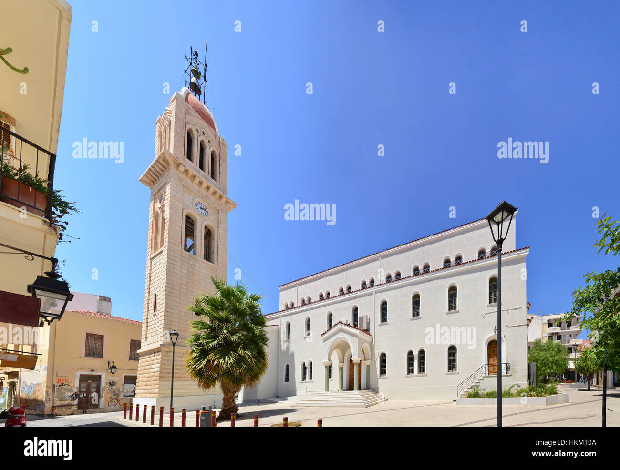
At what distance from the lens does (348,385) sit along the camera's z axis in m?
30.9

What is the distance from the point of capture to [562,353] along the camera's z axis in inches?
1601

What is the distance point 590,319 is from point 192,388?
931 inches

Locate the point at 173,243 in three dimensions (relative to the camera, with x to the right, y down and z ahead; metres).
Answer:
(-9.06, 0.59, 27.23)

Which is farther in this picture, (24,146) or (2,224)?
(24,146)

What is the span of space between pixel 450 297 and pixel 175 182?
20.1 meters

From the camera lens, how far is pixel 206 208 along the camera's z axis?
3142 centimetres

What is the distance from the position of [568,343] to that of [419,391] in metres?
50.9

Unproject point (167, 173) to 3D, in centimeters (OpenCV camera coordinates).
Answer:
(-990, -430, 2856)

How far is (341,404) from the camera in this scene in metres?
26.7

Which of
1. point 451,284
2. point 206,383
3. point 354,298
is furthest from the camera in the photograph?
point 354,298

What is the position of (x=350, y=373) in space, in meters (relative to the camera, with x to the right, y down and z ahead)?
(3.10, 10.56, 31.20)

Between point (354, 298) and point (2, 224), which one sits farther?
point (354, 298)

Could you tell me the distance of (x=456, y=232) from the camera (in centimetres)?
3048

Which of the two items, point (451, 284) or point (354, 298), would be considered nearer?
point (451, 284)

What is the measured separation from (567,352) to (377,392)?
90.2 feet

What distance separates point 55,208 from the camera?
23.7 ft

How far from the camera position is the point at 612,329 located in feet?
25.0

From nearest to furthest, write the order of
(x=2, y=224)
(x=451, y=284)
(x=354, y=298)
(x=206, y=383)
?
(x=2, y=224) < (x=206, y=383) < (x=451, y=284) < (x=354, y=298)

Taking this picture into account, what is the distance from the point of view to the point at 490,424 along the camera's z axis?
15.4 m

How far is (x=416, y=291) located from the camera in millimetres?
28719

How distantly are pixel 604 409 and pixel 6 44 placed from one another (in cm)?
1382
